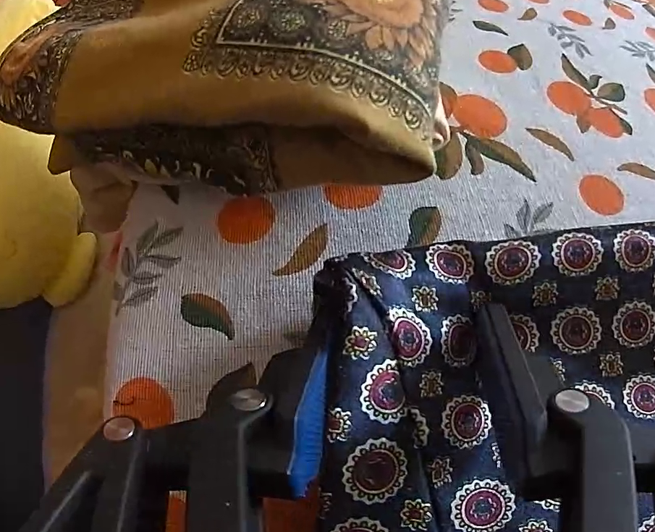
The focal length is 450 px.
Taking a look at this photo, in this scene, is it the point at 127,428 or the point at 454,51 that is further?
the point at 454,51

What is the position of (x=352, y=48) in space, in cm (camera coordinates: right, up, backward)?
(0.5, 5.8, -11.0)

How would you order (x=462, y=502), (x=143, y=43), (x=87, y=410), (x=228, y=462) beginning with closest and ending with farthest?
(x=228, y=462) → (x=462, y=502) → (x=143, y=43) → (x=87, y=410)

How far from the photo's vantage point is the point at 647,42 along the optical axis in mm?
210

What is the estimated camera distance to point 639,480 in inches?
2.34

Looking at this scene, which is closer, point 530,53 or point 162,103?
point 162,103

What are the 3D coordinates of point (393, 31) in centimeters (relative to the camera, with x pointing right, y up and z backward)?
(1.7, 6.9, -11.7)

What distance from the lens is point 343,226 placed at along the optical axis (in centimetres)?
14.9

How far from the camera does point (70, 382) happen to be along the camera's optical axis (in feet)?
1.207

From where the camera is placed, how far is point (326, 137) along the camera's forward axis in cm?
12.1

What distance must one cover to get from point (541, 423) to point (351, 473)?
0.049 m

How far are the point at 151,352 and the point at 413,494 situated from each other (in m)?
0.085

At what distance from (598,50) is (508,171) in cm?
13.1

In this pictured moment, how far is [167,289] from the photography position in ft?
0.462

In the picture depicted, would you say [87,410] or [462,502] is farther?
[87,410]

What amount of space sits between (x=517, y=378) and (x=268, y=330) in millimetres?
74

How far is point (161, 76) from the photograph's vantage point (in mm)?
117

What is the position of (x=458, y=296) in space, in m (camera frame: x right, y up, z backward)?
(0.036, -0.009, -0.120)

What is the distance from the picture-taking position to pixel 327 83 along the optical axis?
0.107 metres

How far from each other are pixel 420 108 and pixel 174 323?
3.87 inches

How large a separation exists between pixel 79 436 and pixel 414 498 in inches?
14.27

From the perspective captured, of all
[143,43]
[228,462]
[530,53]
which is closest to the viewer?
[228,462]

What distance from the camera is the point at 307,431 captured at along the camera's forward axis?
0.266 ft
